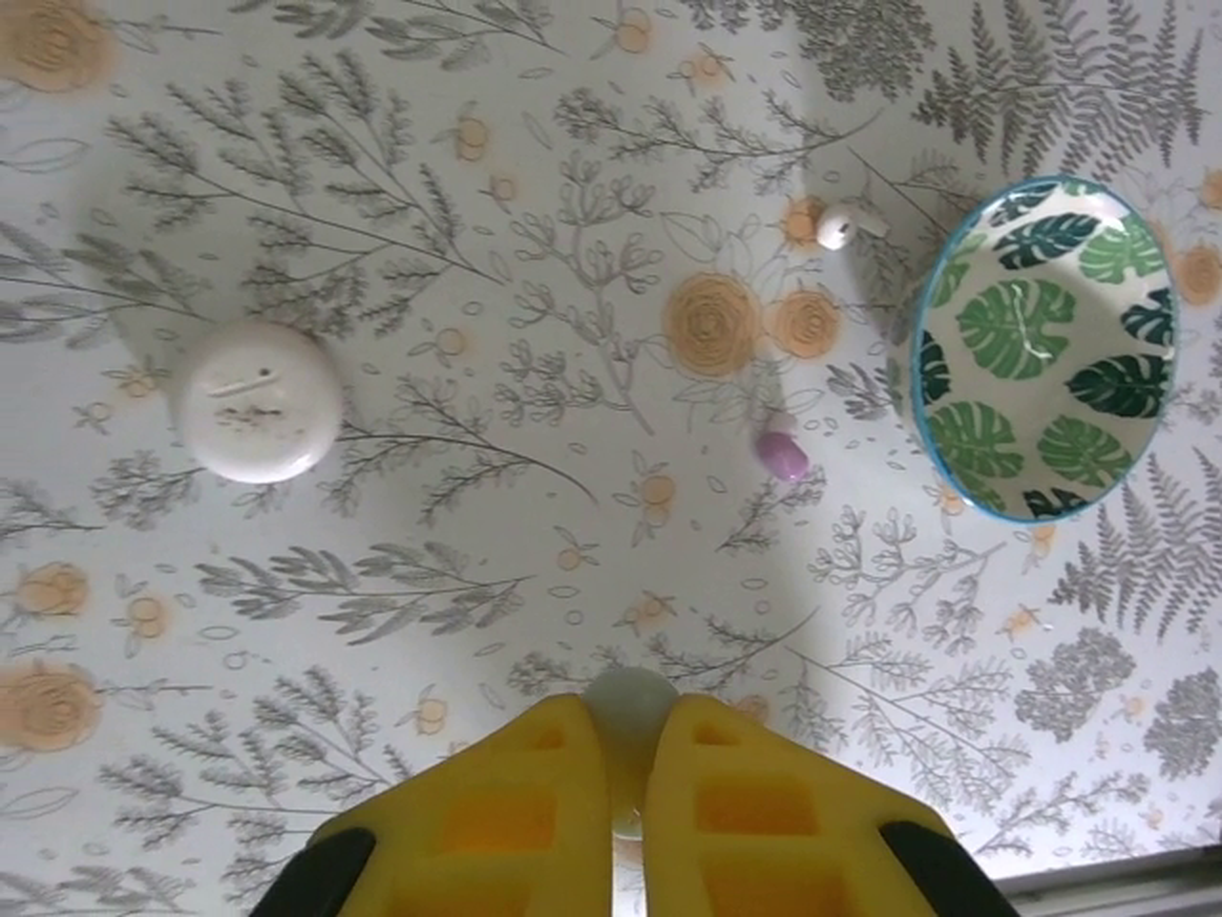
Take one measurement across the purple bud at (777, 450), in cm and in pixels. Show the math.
True size ≈ 2.3 cm
Edge pixels: (760, 433), (803, 476)
Size in the image = √((803 − 760)² + (476 − 433)²) = 61 px
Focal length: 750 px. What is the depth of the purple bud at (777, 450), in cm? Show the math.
Distance from the camera = focal length × true size ÷ size in the image = 750 × 2.3 ÷ 61 = 28.3 cm
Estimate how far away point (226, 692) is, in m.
0.248
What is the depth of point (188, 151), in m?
0.224
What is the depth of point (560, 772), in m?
0.073
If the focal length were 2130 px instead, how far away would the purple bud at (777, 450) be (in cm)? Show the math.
Distance from the camera = focal length × true size ÷ size in the image = 2130 × 2.3 ÷ 61 = 80.3 cm
